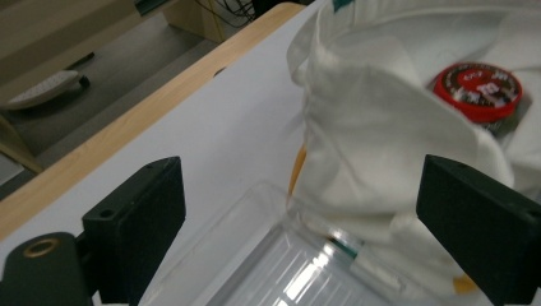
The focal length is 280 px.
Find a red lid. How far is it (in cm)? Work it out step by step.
Location: (479, 89)
Opposite edges: (450, 66), (513, 113)
Size in pixels = sqrt((513 - 450)**2 + (113 - 66)**2) = 79 px
Actual size ~ 6.6 cm
Depth = focal length * actual size / size in pixels = 280 * 6.6 / 79 = 23.4 cm
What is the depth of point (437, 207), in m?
0.088
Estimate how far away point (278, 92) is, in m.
0.396
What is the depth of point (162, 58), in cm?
168.3
